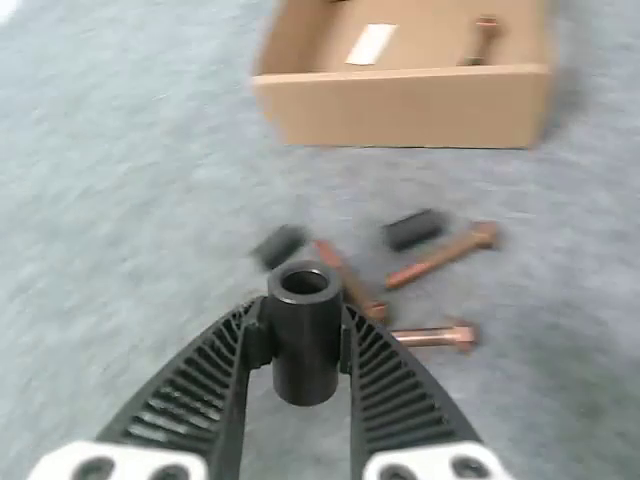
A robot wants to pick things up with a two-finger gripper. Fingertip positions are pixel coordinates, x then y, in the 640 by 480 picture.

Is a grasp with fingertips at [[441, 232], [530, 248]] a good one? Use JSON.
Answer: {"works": false, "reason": "blocked"}

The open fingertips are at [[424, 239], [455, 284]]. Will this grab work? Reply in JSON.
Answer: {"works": false, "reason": "blocked"}

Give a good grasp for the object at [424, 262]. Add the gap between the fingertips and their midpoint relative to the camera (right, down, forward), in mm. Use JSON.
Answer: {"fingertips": [[464, 228], [487, 261]], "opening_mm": 26, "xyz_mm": [89, 2, 277]}

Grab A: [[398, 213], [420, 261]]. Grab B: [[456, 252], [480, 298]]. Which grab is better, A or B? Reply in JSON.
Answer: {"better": "A", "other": "misses"}

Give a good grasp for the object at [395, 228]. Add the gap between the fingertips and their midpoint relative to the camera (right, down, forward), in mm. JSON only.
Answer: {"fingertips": [[403, 212], [425, 258]], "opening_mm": 38, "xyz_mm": [54, -4, 290]}

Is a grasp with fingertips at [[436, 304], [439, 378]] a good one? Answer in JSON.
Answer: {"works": true}

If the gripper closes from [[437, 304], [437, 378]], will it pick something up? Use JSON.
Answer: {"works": true}

